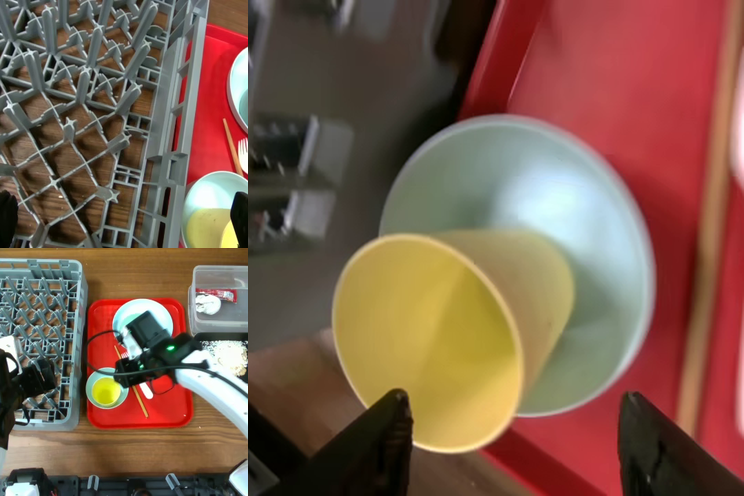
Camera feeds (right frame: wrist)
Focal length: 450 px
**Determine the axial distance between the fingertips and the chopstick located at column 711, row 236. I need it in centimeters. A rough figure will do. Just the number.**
9

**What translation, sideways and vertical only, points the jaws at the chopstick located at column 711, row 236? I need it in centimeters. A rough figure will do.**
right 8 / up 0

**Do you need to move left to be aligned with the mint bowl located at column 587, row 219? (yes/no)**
No

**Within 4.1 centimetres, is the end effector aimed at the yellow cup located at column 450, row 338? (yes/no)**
No

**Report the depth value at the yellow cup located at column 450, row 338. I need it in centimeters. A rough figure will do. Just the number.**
19

